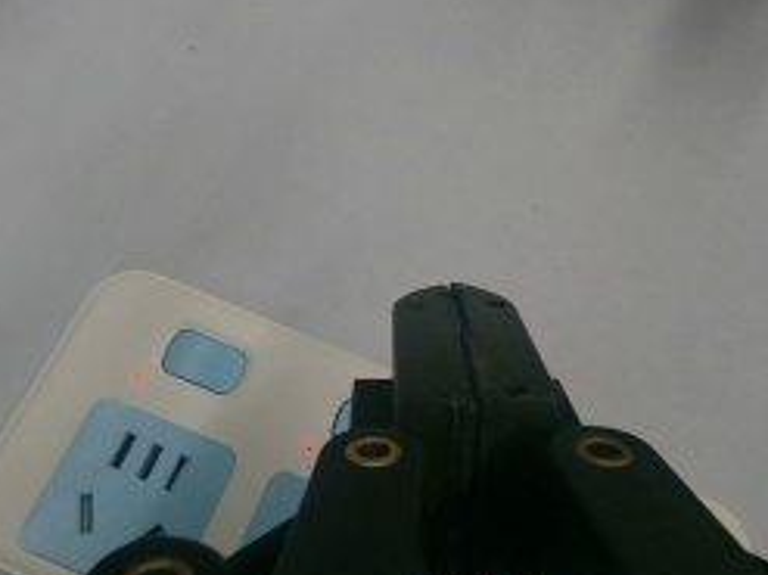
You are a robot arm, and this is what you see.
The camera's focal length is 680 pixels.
**Would a leftward swipe starting at the blue switch, as seen by the camera, head toward the strip? Return JSON.**
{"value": "yes"}

**If the image is rotated 180 degrees, which side of the blue switch does the strip end up on: left or right? Return JSON.**
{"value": "right"}

